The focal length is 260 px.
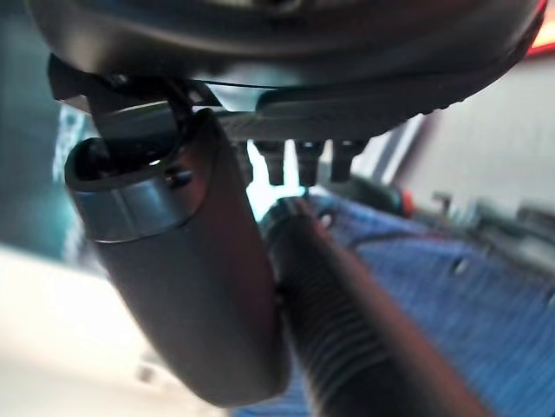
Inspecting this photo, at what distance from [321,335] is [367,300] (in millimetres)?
16

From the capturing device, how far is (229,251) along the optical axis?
0.067 metres

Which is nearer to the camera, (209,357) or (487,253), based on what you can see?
(209,357)

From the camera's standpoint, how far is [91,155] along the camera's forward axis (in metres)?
0.059

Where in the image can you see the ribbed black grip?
(347, 322)

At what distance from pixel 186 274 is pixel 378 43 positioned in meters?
0.061

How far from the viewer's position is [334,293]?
0.254 feet

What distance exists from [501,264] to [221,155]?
12.32 inches

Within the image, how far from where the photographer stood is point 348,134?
8.1 centimetres

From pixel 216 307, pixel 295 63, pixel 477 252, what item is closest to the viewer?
pixel 295 63

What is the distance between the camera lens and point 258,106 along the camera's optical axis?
0.208ft

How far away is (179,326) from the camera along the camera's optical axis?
69 mm

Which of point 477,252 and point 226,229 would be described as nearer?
point 226,229

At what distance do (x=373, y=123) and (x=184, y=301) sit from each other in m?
0.069

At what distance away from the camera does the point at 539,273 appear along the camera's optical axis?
267 millimetres

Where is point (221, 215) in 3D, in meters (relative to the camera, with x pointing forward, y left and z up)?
(0.064, 0.014, 0.001)

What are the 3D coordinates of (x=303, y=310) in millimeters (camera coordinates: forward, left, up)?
(79, -8, -28)

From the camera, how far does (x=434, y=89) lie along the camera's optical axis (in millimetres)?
55
